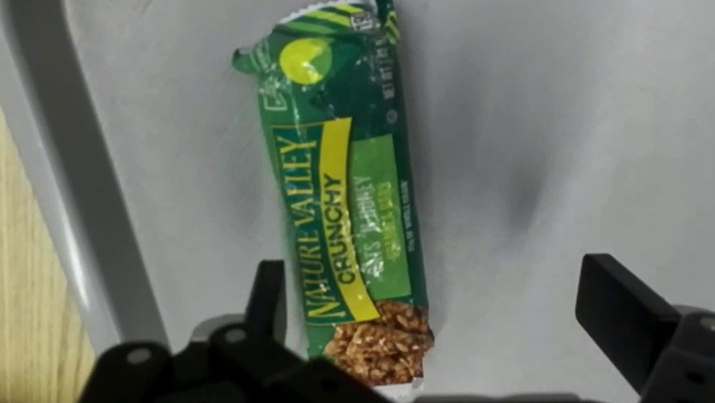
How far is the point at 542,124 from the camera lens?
0.596 ft

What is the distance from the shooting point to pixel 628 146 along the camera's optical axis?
18.5 cm

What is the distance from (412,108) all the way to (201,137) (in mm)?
69

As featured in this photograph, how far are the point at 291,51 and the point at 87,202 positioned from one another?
3.29 inches

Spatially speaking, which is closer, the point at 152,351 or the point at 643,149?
the point at 152,351

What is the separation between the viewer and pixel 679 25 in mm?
174

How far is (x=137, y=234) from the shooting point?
0.612ft

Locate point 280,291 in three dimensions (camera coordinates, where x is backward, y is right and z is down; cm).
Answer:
(-13.5, -1.9, 2.3)

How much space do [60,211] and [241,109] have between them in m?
0.065

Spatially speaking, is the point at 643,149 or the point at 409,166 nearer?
the point at 409,166

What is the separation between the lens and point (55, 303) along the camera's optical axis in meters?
0.196

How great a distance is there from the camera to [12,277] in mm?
192

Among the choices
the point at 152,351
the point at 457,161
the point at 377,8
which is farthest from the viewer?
the point at 457,161

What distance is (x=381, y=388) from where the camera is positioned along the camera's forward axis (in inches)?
7.26

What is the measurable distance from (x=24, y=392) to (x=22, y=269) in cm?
5.5

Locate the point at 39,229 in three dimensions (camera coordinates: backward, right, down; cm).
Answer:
(-18.7, -11.2, 1.0)

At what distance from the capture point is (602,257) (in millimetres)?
153

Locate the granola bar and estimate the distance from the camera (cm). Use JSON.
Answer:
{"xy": [340, 201], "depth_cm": 15.8}
